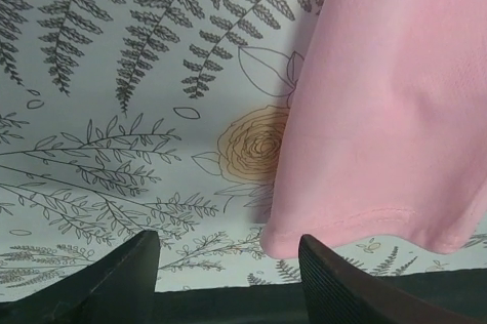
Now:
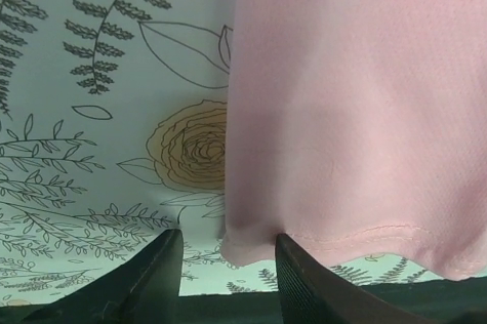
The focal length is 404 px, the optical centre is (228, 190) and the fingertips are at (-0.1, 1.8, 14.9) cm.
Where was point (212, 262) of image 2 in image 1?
[241, 252]
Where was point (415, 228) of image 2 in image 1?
[411, 211]
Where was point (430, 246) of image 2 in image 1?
[423, 226]
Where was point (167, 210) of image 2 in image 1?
[218, 200]
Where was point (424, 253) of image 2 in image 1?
[419, 233]
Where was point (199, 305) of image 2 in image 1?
[214, 299]
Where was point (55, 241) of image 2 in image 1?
[120, 228]
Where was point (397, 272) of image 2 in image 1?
[388, 264]
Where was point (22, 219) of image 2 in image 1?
[100, 207]
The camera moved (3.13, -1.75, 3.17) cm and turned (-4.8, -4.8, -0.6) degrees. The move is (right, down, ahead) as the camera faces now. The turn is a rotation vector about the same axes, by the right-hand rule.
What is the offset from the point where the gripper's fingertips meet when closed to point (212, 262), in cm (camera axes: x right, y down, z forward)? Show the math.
Match in image 1: (241, 252)
Lens distortion: small
Corrected for the turn = (241, 252) rotated by (4.8, 4.8, 0.6) degrees = (274, 218)
Shift in x = 274 - 212 = 62 px
Pixels from centre = 274 - 228 = 46 px
Depth = (focal length * move right - pixels from centre * move ahead) / shift = (404 * 3.13 - 46 * 3.17) / 62 = (1264.52 - 145.82) / 62 = 1118.7 / 62 = 18.0 cm
Right of the camera = (x - centre x) * depth / focal length = (212 - 228) * 18.0 / 404 = -0.7 cm
Down from the camera = (y - centre y) * depth / focal length = (262 - 190) * 18.0 / 404 = 3.2 cm
From the fingertips = (right, down, depth) - fingertips = (-0.7, 3.2, 18.0) - (-0.1, 1.8, 14.9) = (-0.6, 1.4, 3.1) cm
Between the fingers? no
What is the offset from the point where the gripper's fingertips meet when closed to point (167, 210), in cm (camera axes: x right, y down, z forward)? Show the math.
Match in image 1: (218, 200)
Lens distortion: small
Corrected for the turn = (218, 200) rotated by (4.8, 4.8, 0.6) degrees = (252, 166)
Shift in x = 252 - 167 = 85 px
Pixels from centre = 252 - 228 = 24 px
Depth = (focal length * move right - pixels from centre * move ahead) / shift = (404 * 3.13 - 24 * 3.17) / 85 = (1264.52 - 76.08) / 85 = 1188.44 / 85 = 14.0 cm
Right of the camera = (x - centre x) * depth / focal length = (167 - 228) * 14.0 / 404 = -2.1 cm
Down from the camera = (y - centre y) * depth / focal length = (210 - 190) * 14.0 / 404 = 0.7 cm
From the fingertips = (right, down, depth) - fingertips = (-2.1, 0.7, 14.0) - (-0.1, 1.8, 14.9) = (-2.0, -1.1, -0.9) cm
Between the fingers? maybe
